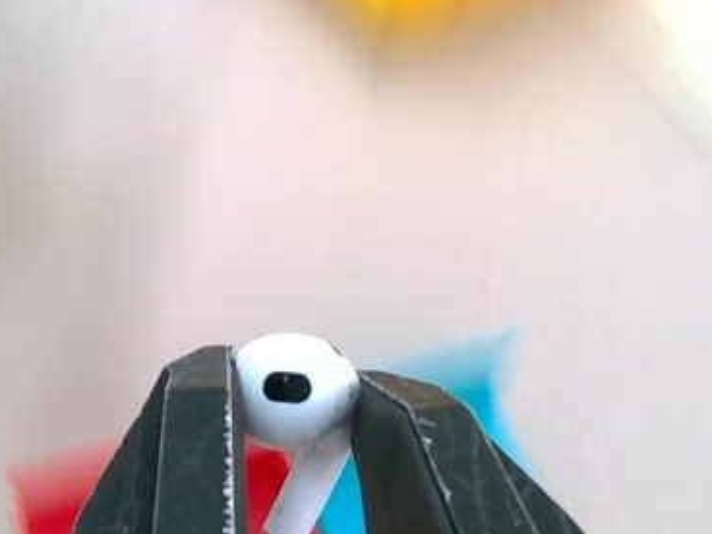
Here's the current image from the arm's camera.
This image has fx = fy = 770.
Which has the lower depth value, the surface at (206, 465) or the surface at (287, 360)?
the surface at (206, 465)
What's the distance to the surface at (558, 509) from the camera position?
69 millimetres
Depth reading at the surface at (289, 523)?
109 millimetres
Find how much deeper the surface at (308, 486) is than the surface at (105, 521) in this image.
46 millimetres
